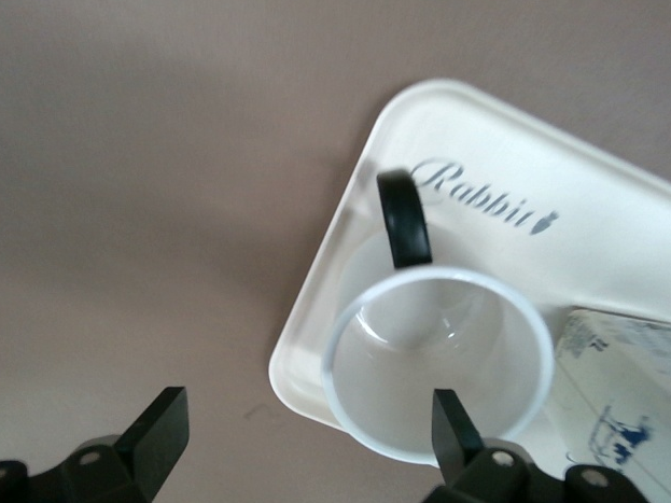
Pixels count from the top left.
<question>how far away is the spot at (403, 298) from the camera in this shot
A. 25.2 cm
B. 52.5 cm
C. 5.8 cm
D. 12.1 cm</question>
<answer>A.</answer>
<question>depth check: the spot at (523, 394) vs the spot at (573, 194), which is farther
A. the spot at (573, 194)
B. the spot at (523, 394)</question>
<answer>A.</answer>
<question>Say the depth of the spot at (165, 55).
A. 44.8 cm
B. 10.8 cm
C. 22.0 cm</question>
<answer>C.</answer>
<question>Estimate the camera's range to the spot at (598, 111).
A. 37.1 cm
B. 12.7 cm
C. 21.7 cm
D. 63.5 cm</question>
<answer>C.</answer>
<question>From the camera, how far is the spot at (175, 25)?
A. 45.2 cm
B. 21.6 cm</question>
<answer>B.</answer>
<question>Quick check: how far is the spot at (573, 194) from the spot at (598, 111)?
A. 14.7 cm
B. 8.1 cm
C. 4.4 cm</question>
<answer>C.</answer>
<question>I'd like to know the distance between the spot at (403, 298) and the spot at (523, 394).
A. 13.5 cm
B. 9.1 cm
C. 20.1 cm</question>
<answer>B.</answer>
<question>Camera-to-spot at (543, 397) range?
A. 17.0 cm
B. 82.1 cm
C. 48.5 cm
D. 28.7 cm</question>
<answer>A.</answer>
